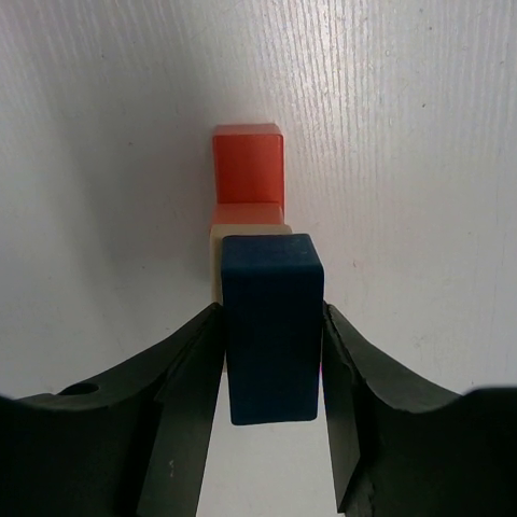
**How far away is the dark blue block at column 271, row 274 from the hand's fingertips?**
Estimated at 28 millimeters.

